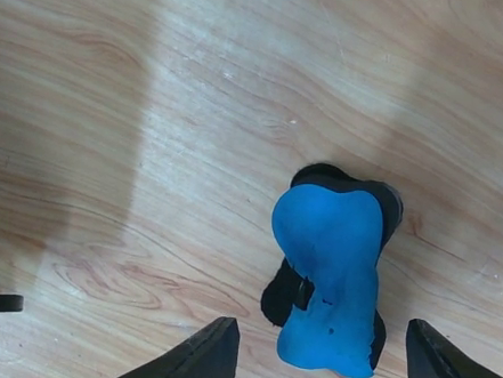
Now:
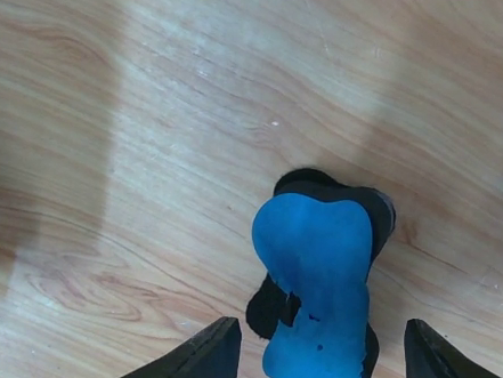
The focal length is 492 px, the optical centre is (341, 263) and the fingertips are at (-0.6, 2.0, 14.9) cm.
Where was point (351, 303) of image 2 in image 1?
[361, 288]
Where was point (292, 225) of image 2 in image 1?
[309, 214]
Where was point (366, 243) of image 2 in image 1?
[377, 231]
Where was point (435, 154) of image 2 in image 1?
[439, 151]
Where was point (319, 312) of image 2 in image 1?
[332, 296]
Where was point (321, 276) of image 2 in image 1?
[334, 263]
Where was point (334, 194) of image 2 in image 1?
[348, 186]
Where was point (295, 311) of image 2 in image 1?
[309, 295]
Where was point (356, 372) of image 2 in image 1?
[365, 355]
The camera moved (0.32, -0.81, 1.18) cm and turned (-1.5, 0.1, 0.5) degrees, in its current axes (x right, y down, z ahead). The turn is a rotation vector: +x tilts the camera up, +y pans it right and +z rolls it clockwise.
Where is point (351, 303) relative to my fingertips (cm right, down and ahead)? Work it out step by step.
Same point in image 1: (361, 288)
Lens distortion: small
Without the rotation = (361, 288) rotated by (1.5, -0.1, -0.5) degrees = (360, 275)
Disparity in y = 275 - 303 = -28 px
Pixels from centre = 275 - 263 = 12 px
Depth = (focal length * move down - pixels from centre * move ahead) / disparity = (492 * (-0.81) - 12 * 1.18) / (-28) = (-398.52 - 14.16) / (-28) = -412.68 / (-28) = 14.7 cm
Right of the camera = (x - centre x) * depth / focal length = (351 - 341) * 14.7 / 492 = 0.3 cm
Down from the camera = (y - centre y) * depth / focal length = (303 - 263) * 14.7 / 492 = 1.2 cm
Offset = (right, down, depth) - fingertips = (0.3, 1.2, 14.7) - (-0.6, 2.0, 14.9) = (0.9, -0.8, -0.2) cm
Between the fingers? yes
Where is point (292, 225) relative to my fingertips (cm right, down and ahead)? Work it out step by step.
Same point in image 1: (309, 214)
Lens distortion: small
Without the rotation = (309, 214) rotated by (1.5, -0.1, -0.5) degrees = (308, 201)
Disparity in y = 201 - 225 = -24 px
Pixels from centre = 201 - 263 = -62 px
Depth = (focal length * move down - pixels from centre * move ahead) / disparity = (492 * (-0.81) - (-62) * 1.18) / (-24) = (-398.52 - (-73.16)) / (-24) = -325.36 / (-24) = 13.6 cm
Right of the camera = (x - centre x) * depth / focal length = (292 - 341) * 13.6 / 492 = -1.4 cm
Down from the camera = (y - centre y) * depth / focal length = (225 - 263) * 13.6 / 492 = -1.1 cm
Offset = (right, down, depth) - fingertips = (-1.4, -1.1, 13.6) - (-0.6, 2.0, 14.9) = (-0.8, -3.1, -1.3) cm
Between the fingers? no
